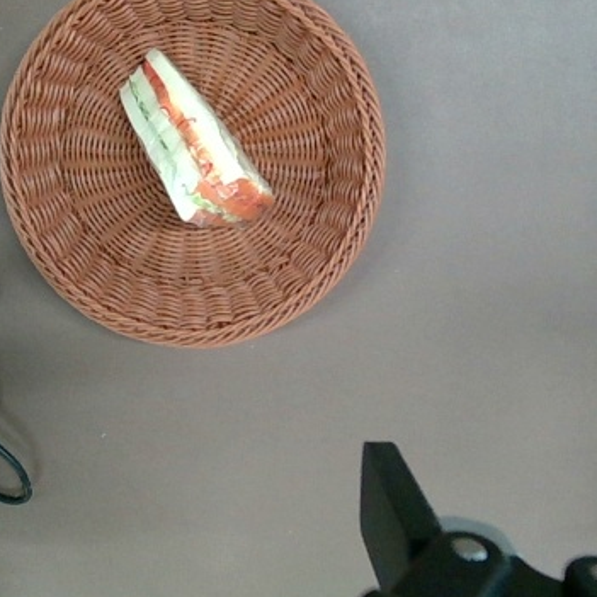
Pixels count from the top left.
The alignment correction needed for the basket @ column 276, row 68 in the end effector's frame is 57 mm right and 126 mm up.
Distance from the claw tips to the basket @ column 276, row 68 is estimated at 409 mm.
